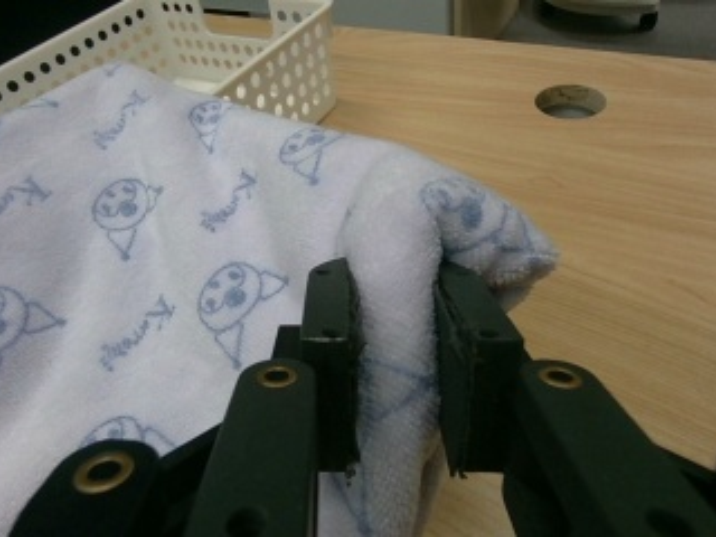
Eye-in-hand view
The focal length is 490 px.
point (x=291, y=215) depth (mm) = 124
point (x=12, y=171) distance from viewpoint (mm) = 156
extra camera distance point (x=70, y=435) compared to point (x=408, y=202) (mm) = 21
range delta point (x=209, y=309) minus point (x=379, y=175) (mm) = 21
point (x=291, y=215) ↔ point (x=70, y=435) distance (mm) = 76
